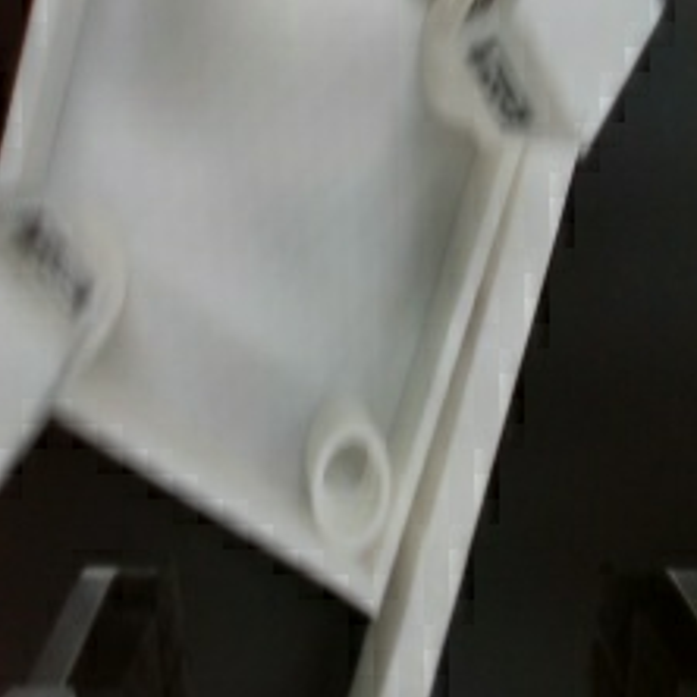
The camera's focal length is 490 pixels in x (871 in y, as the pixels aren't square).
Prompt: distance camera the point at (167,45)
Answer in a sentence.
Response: The point at (167,45) has a depth from the camera of 18.6 cm.

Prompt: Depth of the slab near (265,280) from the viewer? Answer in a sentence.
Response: From where the picture was taken, the slab near (265,280) is about 20.2 cm away.

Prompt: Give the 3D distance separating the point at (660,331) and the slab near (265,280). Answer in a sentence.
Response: The 3D distance between the point at (660,331) and the slab near (265,280) comes to 18.8 cm.

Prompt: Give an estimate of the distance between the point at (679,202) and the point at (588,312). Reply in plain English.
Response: Straight-line distance, the point at (679,202) to the point at (588,312): 5.2 cm.

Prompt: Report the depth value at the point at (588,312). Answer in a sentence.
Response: From the lens, the point at (588,312) is about 23.0 cm away.

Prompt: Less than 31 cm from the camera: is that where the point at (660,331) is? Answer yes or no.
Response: Yes

